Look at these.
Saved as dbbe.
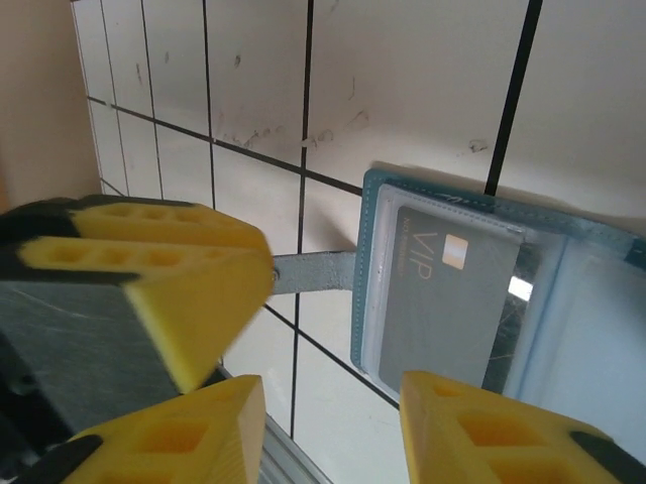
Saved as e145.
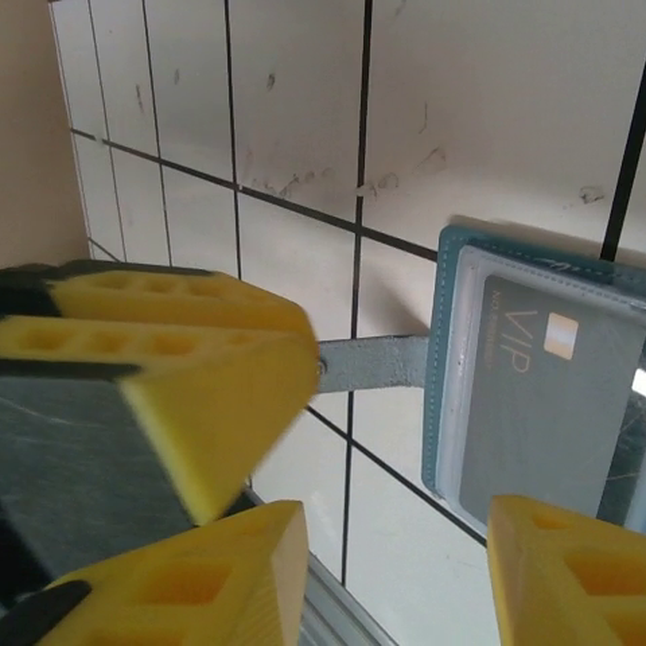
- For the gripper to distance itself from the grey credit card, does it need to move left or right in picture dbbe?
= left
